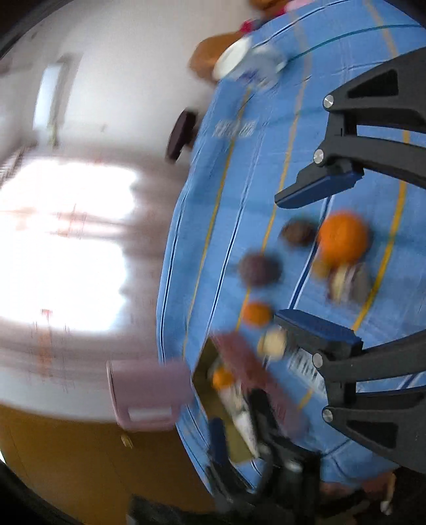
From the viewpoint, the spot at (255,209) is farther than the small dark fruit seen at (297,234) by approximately 9.5 cm.
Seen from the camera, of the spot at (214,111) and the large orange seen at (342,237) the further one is the spot at (214,111).
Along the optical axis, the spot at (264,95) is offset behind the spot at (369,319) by 14.7 cm.
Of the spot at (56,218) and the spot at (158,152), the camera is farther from the spot at (158,152).
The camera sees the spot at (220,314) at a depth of 35.0 cm.
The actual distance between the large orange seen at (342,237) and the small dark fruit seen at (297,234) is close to 5.9 cm.
